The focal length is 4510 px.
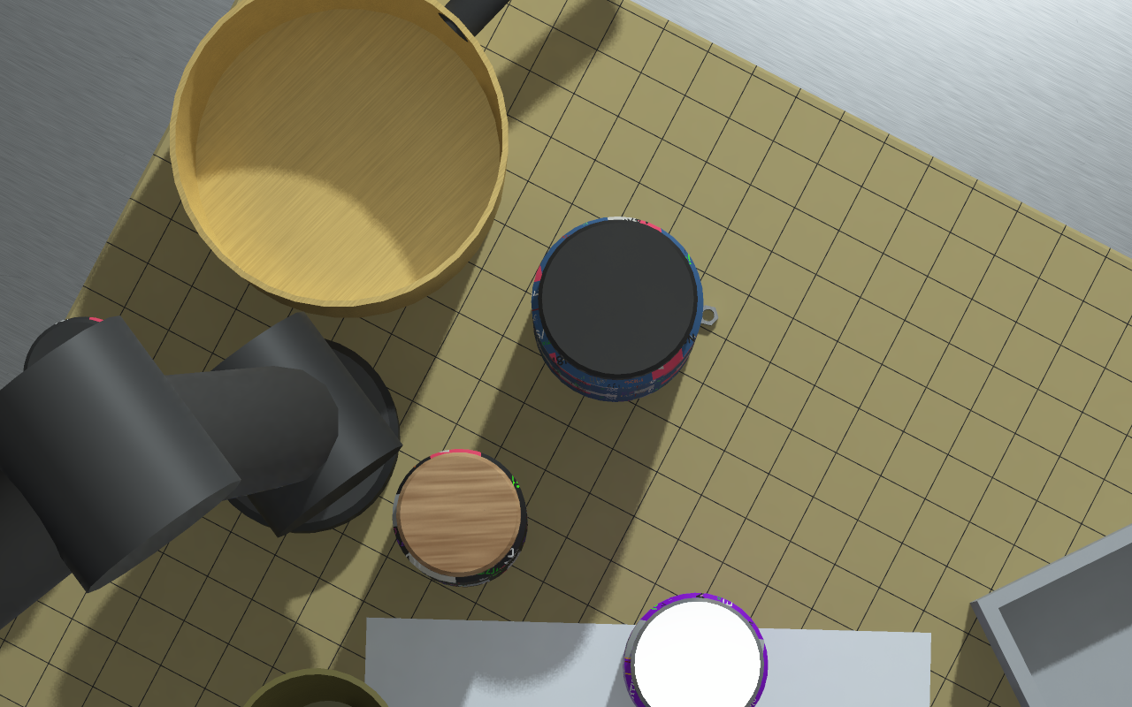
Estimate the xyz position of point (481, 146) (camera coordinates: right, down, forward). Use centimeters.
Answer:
(-4.4, -10.8, 234.9)

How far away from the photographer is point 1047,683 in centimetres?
232.9

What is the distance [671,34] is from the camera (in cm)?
235.8

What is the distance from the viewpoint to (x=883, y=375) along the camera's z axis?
2.344 metres

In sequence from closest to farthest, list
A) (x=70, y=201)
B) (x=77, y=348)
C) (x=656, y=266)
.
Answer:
(x=77, y=348) → (x=656, y=266) → (x=70, y=201)

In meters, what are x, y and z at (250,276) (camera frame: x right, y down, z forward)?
(-0.157, -0.039, 2.253)

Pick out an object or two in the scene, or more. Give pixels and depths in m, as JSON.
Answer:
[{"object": "pot", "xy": [342, 148], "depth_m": 2.349}]

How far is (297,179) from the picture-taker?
2348mm

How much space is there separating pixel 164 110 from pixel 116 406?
1.440m

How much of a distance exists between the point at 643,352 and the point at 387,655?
0.236 m

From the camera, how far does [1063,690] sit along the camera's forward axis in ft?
7.639

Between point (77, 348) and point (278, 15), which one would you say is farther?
point (278, 15)

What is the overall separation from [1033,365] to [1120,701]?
0.588 ft

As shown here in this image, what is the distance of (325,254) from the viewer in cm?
234.5

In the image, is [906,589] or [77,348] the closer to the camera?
[77,348]

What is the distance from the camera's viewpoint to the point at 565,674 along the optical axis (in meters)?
2.332

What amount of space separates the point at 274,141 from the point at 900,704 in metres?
0.437

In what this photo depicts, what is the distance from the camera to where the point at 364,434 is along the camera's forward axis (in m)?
2.208
